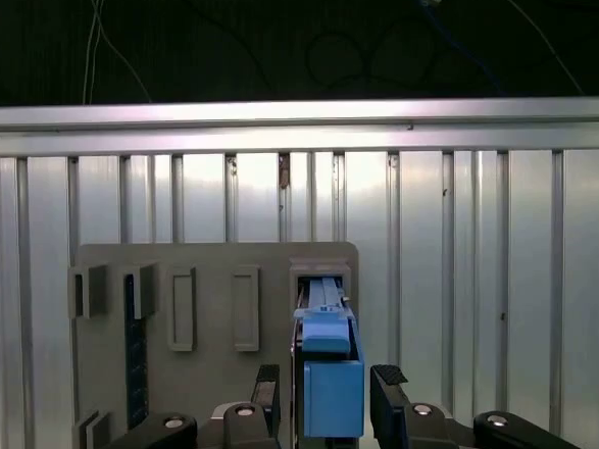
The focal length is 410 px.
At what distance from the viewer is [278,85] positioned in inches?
44.86

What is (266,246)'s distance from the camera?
29.2 cm

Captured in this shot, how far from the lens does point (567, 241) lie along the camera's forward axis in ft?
0.969

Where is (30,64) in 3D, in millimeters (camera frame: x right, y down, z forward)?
(-786, -466, 1174)

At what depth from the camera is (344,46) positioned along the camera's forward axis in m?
1.125

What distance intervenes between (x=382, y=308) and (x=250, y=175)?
5.48 inches

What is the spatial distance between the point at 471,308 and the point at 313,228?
0.132 metres

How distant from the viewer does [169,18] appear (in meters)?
1.149

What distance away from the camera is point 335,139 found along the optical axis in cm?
29.9

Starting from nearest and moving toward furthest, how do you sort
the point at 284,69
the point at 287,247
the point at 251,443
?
1. the point at 251,443
2. the point at 287,247
3. the point at 284,69

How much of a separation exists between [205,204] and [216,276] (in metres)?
0.054

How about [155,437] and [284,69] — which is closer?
[155,437]

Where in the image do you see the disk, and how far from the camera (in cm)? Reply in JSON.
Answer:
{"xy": [330, 335], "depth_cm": 14.2}

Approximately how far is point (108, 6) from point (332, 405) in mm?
1351

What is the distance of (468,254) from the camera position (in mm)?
298

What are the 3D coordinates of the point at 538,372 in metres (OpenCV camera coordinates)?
(0.178, 0.111, 0.297)

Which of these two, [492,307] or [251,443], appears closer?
[251,443]

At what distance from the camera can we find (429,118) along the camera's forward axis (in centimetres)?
29.5
